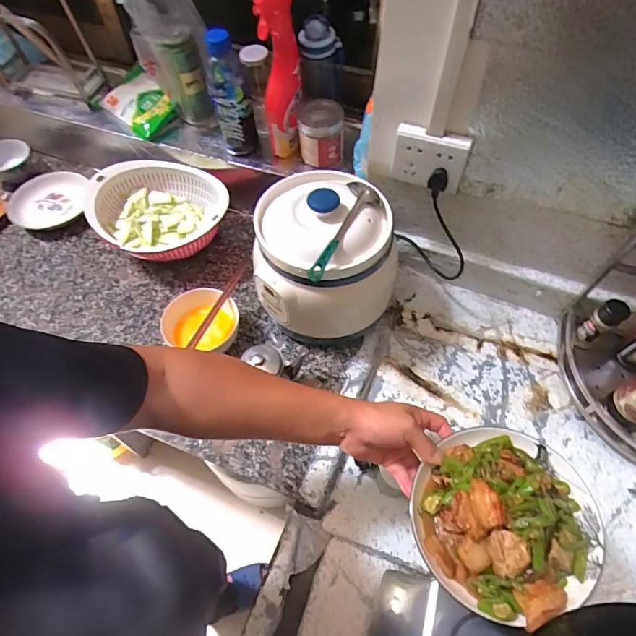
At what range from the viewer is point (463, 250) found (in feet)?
2.511

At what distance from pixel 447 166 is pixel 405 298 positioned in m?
0.264

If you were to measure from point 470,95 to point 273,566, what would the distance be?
684 mm

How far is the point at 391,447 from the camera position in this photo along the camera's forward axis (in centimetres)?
46.3

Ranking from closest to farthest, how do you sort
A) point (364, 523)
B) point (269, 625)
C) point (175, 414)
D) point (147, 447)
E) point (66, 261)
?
point (175, 414) → point (269, 625) → point (364, 523) → point (66, 261) → point (147, 447)

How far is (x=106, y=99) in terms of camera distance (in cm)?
90.9

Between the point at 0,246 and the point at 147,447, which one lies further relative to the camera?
the point at 147,447

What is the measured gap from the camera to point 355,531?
61.5cm

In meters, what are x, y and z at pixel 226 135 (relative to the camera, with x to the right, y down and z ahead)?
(-0.174, -0.346, 0.820)

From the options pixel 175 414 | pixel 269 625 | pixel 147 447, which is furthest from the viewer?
pixel 147 447

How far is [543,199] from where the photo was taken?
0.645m

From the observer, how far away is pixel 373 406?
1.539 feet

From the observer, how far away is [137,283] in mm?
826

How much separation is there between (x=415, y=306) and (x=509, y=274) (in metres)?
0.172

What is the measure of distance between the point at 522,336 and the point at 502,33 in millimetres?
485

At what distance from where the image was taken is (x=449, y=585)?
41.8cm

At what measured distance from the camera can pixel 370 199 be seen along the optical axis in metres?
0.641

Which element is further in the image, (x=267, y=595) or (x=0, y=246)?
(x=0, y=246)

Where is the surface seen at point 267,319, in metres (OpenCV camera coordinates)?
(-0.092, 0.003, 0.790)

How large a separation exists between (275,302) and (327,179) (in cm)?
21.1

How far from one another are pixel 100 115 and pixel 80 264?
312 mm

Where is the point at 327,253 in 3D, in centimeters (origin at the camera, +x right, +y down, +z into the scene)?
(1.3, -8.8, 58.6)
